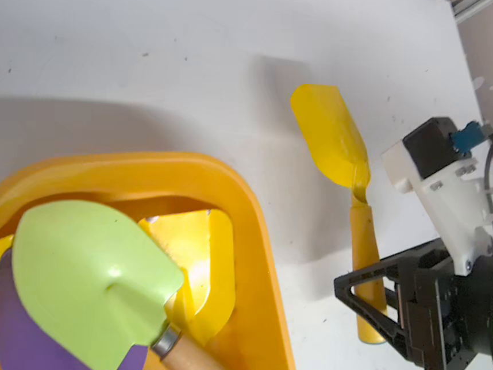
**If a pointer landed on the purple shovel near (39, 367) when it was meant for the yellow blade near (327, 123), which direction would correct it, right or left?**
Right

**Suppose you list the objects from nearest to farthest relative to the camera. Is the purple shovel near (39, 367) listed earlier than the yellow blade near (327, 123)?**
Yes

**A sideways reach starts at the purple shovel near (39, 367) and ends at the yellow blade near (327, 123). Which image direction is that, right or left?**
Right

